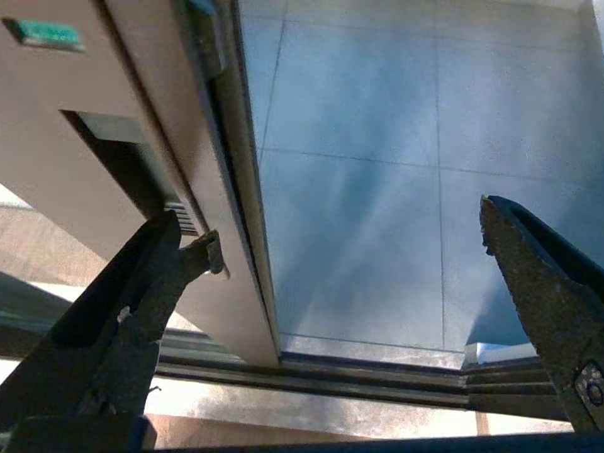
Estimate the camera's range to the floor track at column 369, row 378. No need to be exact. Tell me briefly. Approximately 115 cm.
distance from camera to the spot at column 253, row 426? No need to be exact. Tell me briefly. Roughly 108 cm.
What is the depth value of the spot at column 535, row 376? No need to be exact. Tell me briefly. Close to 85 cm.
Estimate the camera's range to the spot at column 435, row 245. No need to be exact. Tell me briefly. Approximately 131 cm.
Where along the depth axis is the spot at column 525, row 27, counting from the camera? No need to be exact. Tell me briefly. It's 162 cm away.
What's the straight distance from the floor track at column 369, row 378 over to the spot at column 414, row 107? No need to be exact. Tell me briefly. About 95 cm.
Is the camera more than 310 cm away from the spot at column 496, row 58? (yes/no) no
Camera distance of the spot at column 567, row 123? No need to be exact. Tell me briefly. The camera is 148 cm from the spot at column 567, row 123.
